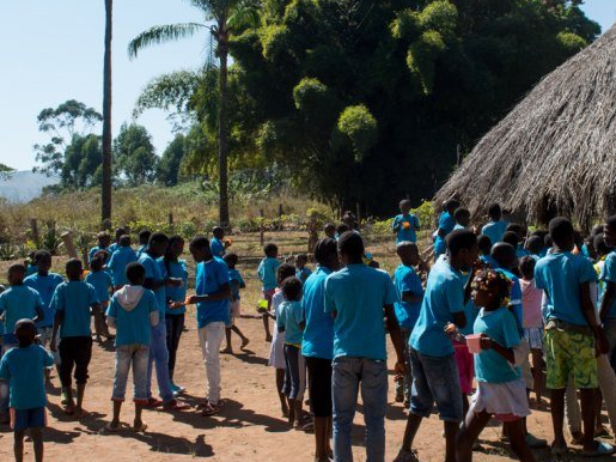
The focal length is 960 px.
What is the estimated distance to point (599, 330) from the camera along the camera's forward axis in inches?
258

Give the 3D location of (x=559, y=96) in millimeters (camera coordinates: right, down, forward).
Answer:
(3481, -1862, 12960)

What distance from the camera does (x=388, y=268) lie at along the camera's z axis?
60.9ft

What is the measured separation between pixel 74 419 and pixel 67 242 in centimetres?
951

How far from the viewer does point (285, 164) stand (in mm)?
33086

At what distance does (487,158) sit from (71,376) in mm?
6568

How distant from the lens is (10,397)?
24.3ft

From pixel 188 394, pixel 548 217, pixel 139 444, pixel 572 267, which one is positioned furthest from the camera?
pixel 548 217

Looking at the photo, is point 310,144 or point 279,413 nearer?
point 279,413

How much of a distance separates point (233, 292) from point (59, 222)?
1915 cm

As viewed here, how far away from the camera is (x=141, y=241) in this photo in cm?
1306

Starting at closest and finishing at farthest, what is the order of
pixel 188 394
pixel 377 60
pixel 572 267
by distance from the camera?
pixel 572 267, pixel 188 394, pixel 377 60

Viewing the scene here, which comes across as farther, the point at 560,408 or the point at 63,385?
the point at 63,385

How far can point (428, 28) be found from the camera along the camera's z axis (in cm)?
2914

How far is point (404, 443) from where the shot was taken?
7199 millimetres

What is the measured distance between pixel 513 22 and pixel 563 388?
26.2m

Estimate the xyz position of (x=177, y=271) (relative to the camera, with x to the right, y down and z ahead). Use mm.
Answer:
(-1361, 406, 10271)

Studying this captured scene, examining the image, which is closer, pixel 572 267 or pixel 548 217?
pixel 572 267

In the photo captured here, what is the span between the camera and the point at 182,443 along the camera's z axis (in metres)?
8.65

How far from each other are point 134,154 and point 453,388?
202ft

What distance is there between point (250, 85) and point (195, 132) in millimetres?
5935

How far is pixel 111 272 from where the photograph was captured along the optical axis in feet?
39.7

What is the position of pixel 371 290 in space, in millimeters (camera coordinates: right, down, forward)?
(432, 392, 6495)
